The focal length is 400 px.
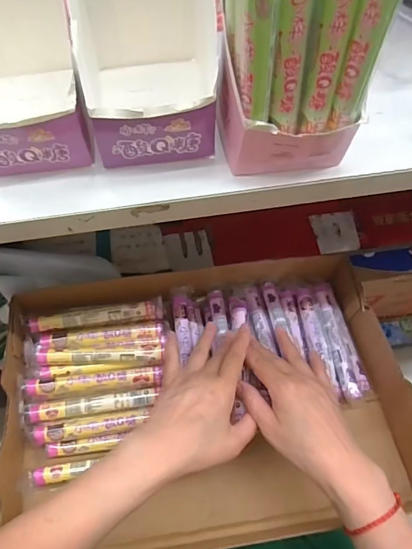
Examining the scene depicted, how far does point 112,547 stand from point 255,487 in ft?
0.515

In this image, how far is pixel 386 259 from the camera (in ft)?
2.537

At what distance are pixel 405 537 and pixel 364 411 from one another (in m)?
0.171

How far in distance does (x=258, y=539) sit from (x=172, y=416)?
0.169 m

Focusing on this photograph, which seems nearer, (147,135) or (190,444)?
(147,135)

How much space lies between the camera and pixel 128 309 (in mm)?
467

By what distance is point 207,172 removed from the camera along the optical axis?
298 mm

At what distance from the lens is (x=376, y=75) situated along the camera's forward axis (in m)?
0.340

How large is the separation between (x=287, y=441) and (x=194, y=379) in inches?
3.84

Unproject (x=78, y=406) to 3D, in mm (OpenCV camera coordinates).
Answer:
(-137, 142, 419)

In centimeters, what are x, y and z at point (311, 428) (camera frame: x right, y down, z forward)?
(8.9, 13.2, 34.8)

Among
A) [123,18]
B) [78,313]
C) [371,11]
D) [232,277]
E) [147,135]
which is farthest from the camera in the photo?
[232,277]

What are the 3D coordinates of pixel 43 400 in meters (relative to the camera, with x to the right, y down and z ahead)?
(-0.180, 0.140, 0.430)

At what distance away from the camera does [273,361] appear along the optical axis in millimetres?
414

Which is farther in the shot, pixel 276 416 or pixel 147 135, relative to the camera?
pixel 276 416

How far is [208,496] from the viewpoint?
419mm

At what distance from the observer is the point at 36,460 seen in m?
0.424

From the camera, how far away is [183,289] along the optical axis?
19.18 inches

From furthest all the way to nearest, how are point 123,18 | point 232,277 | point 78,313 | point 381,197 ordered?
1. point 381,197
2. point 232,277
3. point 78,313
4. point 123,18

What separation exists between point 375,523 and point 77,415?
0.290 metres

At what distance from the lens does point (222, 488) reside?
1.395ft

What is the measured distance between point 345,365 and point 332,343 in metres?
0.029
